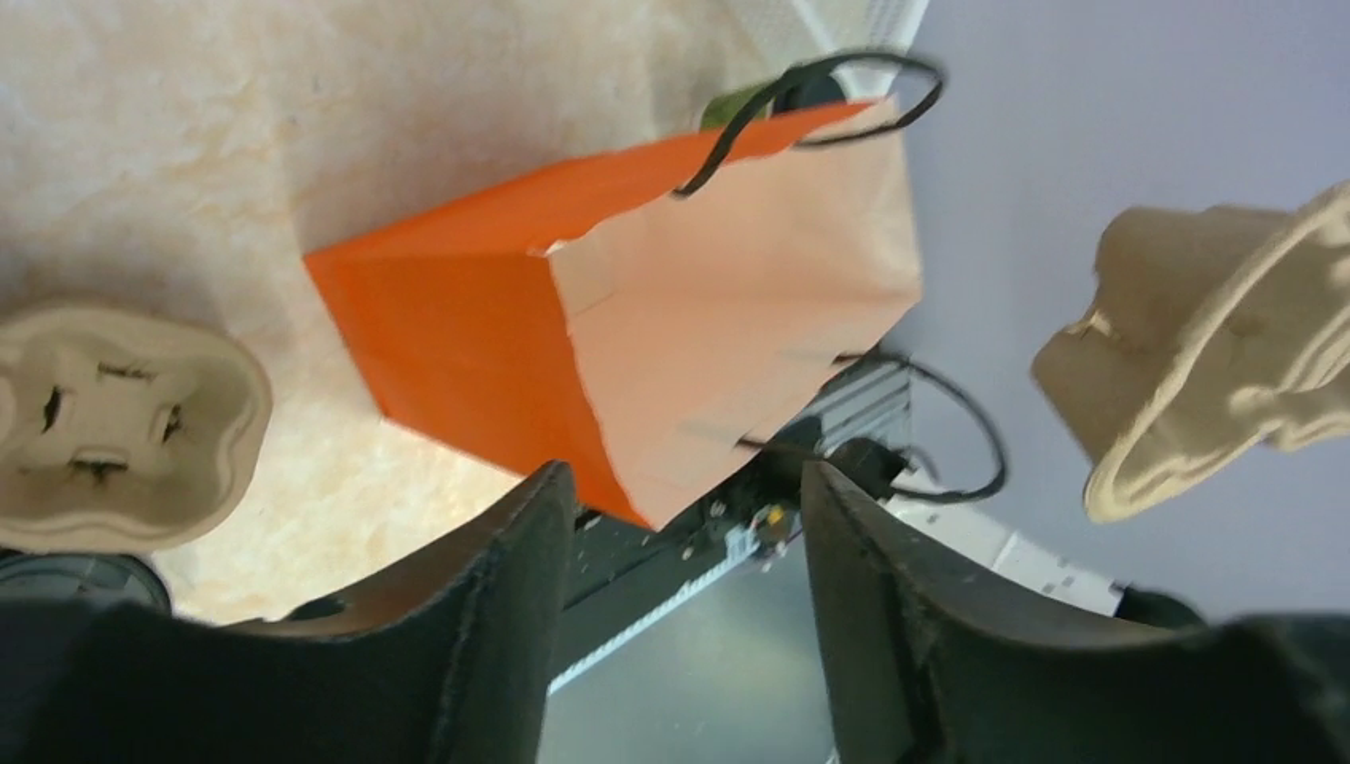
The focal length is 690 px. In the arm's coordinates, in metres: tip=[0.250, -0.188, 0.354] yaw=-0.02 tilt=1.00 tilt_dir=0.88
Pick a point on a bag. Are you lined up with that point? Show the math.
Bag: pixel (602, 322)
Where the gripper would land, going straight down: (264, 349)
Error right in the picture ≈ 0.212 m
Error up in the picture ≈ 0.008 m
Picture right, in the arm's axes = (cos(yaw), sin(yaw)) = (cos(-0.02), sin(-0.02)) = (1.000, -0.020)
Picture up, in the arm's axes = (-sin(yaw), cos(yaw)) = (0.020, 1.000)
Move = error right × picture right + error up × picture up = 0.212 × (1.000, -0.020) + 0.008 × (0.020, 1.000) = (0.212, 0.004) m
New position = tip + move = (0.250, -0.188) + (0.212, 0.004) = (0.462, -0.184) m
Length of the move = √(0.212² + 0.004²) = 0.212 m
Lined up (within 0.02 m)? 0.212 ≥ 0.02, so no
